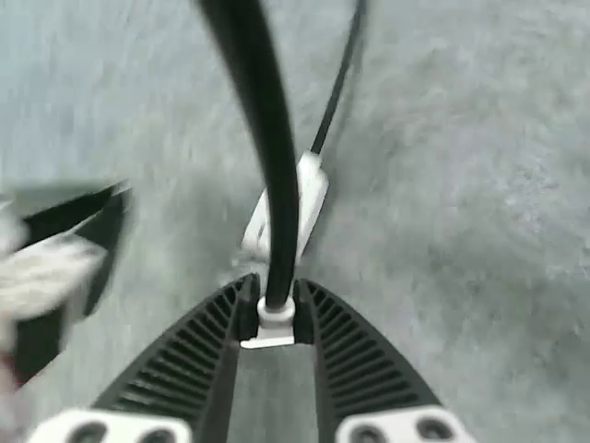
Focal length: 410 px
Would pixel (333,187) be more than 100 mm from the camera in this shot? yes
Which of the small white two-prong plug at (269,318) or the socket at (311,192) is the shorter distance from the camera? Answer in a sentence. The small white two-prong plug is the nearer one.
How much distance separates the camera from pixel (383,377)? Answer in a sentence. Its depth is about 89 mm.
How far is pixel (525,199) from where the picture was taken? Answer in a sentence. That's 213 mm.
